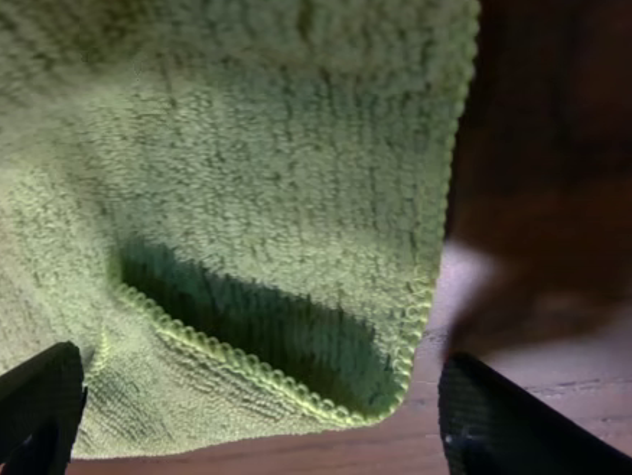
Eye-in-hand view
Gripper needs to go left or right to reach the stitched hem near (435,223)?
I'm going with right.
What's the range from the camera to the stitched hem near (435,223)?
8.0 cm.
